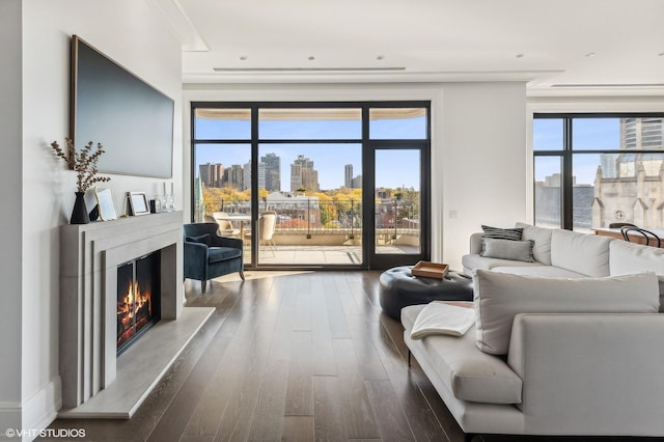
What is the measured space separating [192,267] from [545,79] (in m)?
5.94

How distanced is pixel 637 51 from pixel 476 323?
5.14m

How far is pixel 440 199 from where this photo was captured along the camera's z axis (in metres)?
5.98

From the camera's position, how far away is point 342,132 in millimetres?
6141

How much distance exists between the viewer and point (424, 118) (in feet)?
20.3

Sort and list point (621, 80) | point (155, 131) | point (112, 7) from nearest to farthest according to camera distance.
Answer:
point (112, 7)
point (155, 131)
point (621, 80)

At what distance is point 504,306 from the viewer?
1719mm

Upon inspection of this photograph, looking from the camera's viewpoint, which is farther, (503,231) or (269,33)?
(503,231)

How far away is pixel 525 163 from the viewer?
598cm

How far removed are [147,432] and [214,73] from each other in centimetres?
488

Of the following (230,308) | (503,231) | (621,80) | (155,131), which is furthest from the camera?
(621,80)

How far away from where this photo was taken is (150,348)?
9.59ft

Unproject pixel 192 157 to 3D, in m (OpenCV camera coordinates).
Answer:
(-2.26, -1.03, 6.03)

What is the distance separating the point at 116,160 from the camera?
2.63m

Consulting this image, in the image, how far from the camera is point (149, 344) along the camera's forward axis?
299 cm

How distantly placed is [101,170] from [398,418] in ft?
7.83

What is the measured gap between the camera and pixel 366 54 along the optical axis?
4871 mm

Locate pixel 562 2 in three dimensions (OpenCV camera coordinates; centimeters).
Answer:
(223, -211, 360)

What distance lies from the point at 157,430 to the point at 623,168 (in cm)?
814

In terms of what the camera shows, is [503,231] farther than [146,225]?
Yes

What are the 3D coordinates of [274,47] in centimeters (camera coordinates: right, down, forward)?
(-71, -214, 459)

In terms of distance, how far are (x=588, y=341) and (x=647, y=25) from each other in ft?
14.2

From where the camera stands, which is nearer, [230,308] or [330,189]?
[230,308]
